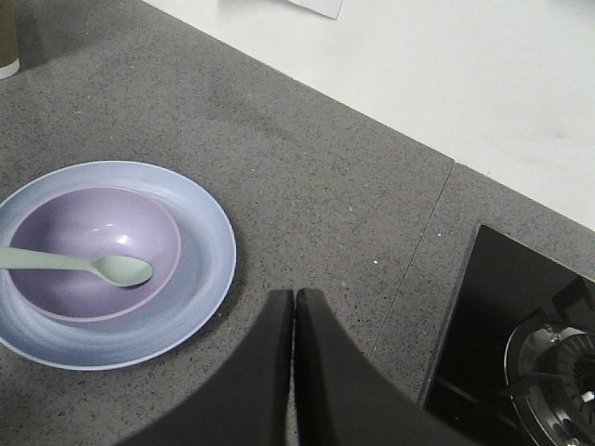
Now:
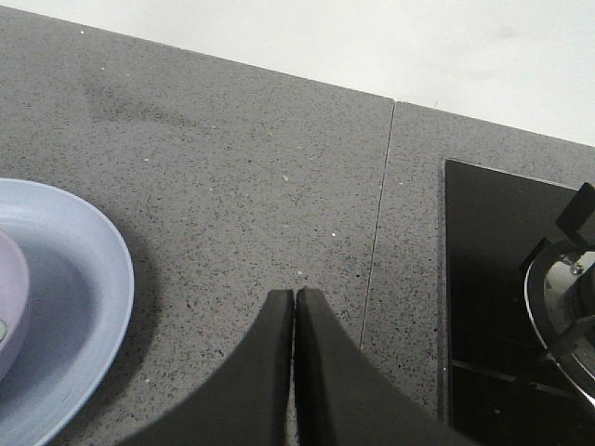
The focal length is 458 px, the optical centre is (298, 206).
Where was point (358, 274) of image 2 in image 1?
[385, 296]
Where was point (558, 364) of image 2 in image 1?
[513, 402]
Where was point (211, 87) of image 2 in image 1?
[310, 119]
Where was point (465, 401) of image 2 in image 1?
[436, 405]
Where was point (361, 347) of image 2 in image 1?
[374, 348]
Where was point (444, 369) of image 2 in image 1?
[429, 380]
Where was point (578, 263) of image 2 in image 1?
[558, 334]
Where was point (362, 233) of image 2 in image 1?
[397, 266]
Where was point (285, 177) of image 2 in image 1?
[350, 208]
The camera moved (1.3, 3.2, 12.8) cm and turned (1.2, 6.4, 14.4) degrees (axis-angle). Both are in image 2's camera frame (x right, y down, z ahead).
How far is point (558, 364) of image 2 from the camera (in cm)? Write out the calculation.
In image 1: (513, 402)
Lens distortion: small
With the camera's turn undone = (513, 402) rotated by (-1.2, -6.4, -14.4) degrees = (496, 352)
Parallax in x = 496 − 558 = -62 px
Pixels from centre = 496 − 298 = 198 px
Depth = (focal length × move right − pixels from centre × move ahead) ÷ parallax = (458 × 1.3 − 198 × 12.8) ÷ (-62) = (595.4 − 2534.4) ÷ (-62) = -1939 ÷ (-62) = 31.3 cm
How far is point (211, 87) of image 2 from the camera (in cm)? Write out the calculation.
In image 1: (310, 119)
Lens distortion: small
With the camera's turn undone = (310, 119) rotated by (-1.2, -6.4, -14.4) degrees = (238, 134)
Parallax in y = 134 − 87 = 47 px
Pixels from centre = 134 − 206 = -72 px
Depth = (focal length × move down − pixels from centre × move ahead) ÷ parallax = (458 × 3.2 − (-72) × 12.8) ÷ 47 = (1465.6 − (-921.6)) ÷ 47 = 2387.2 ÷ 47 = 50.8 cm
